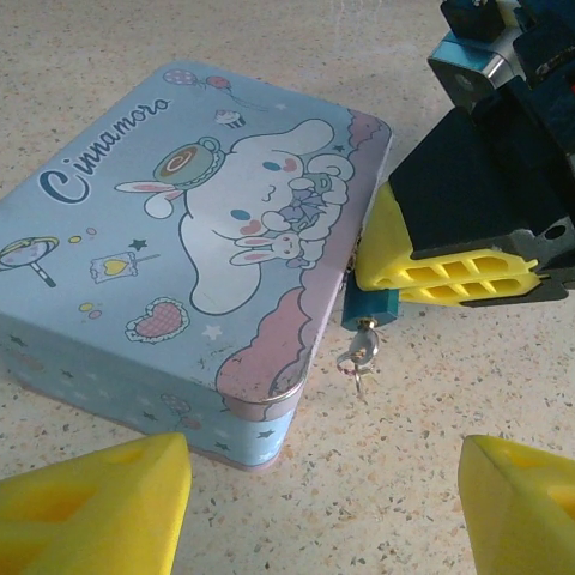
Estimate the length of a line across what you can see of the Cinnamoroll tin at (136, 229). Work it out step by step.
Actual size: about 13.0 cm
Endpoints: (18, 186), (333, 302)
Size in pixels = sqrt((333 - 18)^2 + (302 - 186)^2) = 336 px
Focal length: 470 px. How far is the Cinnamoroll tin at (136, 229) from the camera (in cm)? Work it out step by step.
Distance from the camera = focal length * actual size / size in pixels = 470 * 13.0 / 336 = 18.2 cm
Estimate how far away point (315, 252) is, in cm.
18.4
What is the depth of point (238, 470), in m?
0.199
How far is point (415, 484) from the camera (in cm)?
20.6
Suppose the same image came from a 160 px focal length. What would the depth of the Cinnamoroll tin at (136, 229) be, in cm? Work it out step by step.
Distance from the camera = focal length * actual size / size in pixels = 160 * 13.0 / 336 = 6.2 cm
